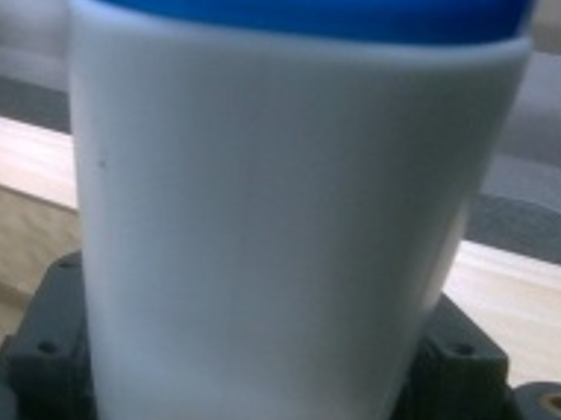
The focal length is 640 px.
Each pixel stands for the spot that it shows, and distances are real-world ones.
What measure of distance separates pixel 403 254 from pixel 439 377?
0.083 feet

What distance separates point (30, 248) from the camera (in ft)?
1.105

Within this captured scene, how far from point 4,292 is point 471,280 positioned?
279 mm

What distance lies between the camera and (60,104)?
5.893 feet

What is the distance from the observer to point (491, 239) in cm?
146.0

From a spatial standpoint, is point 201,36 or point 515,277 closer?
point 201,36

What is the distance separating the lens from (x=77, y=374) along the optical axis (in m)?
0.071

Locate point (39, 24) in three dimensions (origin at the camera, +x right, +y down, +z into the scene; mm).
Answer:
(-862, -668, 2223)

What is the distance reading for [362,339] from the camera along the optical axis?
0.062m

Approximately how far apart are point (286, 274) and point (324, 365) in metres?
0.012

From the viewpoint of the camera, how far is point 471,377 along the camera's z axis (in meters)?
0.077

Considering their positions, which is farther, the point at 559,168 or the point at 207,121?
the point at 559,168

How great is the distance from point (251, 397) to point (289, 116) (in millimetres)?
30

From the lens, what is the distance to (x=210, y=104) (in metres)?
0.048

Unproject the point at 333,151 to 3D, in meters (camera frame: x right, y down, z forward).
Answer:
(0.004, -0.004, 0.050)

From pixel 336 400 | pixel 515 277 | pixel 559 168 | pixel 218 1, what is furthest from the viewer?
pixel 559 168

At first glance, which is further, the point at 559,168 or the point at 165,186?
the point at 559,168

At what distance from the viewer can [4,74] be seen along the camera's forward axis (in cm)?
192.4

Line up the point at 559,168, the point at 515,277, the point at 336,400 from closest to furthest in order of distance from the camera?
the point at 336,400 < the point at 515,277 < the point at 559,168

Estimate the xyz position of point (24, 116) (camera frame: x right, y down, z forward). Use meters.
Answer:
(-0.720, -0.269, 1.731)

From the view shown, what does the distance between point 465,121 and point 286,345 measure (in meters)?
0.025

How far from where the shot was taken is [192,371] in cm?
6.2

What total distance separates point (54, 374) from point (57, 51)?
85.90 inches
